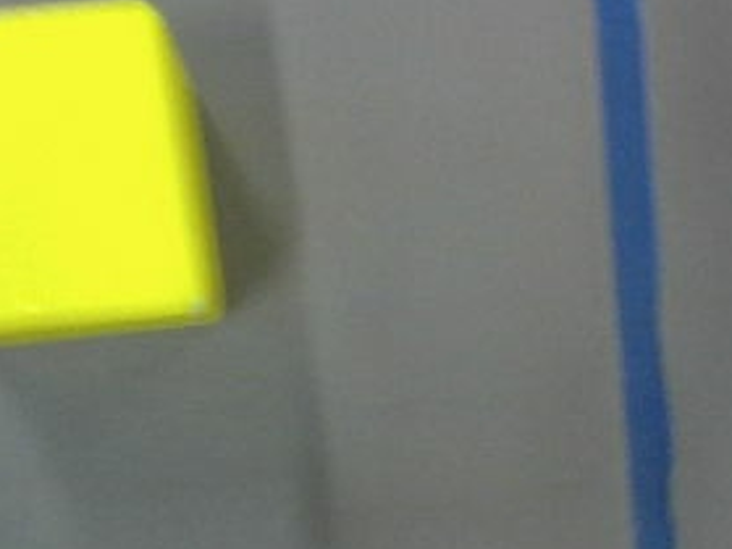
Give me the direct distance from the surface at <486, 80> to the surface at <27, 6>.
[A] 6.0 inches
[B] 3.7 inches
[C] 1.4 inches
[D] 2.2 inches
B
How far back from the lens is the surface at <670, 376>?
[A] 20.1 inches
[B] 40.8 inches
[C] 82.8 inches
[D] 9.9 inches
D
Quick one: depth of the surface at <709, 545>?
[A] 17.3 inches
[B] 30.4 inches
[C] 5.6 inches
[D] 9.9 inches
D
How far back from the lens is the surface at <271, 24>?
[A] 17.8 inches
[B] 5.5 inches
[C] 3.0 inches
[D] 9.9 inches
D
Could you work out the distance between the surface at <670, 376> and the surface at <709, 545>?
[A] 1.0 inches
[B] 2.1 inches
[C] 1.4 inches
C
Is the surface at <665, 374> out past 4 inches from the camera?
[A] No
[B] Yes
B
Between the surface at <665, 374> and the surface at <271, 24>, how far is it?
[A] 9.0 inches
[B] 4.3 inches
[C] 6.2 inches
B
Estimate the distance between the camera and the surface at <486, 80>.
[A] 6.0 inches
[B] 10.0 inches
B
